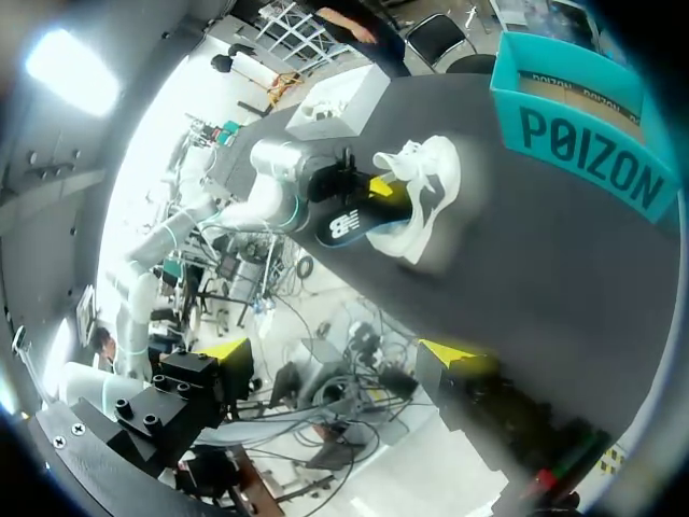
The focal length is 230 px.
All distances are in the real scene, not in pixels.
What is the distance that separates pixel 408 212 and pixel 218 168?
263.8 cm

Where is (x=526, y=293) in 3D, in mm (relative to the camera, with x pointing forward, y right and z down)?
(270, 308, 52)

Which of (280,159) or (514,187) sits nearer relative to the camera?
(514,187)

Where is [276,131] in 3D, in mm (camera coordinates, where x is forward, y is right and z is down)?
(1194, -371, -787)

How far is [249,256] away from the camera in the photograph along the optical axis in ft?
7.06

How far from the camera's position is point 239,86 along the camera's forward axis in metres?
3.42

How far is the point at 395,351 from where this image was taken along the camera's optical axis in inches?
41.86

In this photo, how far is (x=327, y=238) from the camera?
36.7 centimetres

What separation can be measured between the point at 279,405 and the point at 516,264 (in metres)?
1.30

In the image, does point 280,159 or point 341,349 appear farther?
point 341,349

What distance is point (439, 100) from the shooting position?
0.46m

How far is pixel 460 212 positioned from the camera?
1.264ft

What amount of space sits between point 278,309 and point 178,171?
4.724 feet

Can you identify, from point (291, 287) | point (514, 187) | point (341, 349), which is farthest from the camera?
point (291, 287)

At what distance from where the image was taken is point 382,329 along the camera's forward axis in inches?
45.32

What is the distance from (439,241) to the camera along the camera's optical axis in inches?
15.90

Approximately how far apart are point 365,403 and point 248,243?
84.01 inches

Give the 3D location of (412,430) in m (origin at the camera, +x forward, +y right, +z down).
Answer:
(0.856, 0.378, 0.843)

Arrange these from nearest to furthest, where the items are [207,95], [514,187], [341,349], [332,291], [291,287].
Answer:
[514,187] < [341,349] < [332,291] < [291,287] < [207,95]

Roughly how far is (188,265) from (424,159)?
2.50m

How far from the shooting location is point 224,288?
2276 mm

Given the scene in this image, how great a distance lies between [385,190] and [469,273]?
209 mm

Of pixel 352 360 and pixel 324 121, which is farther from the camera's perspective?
pixel 352 360
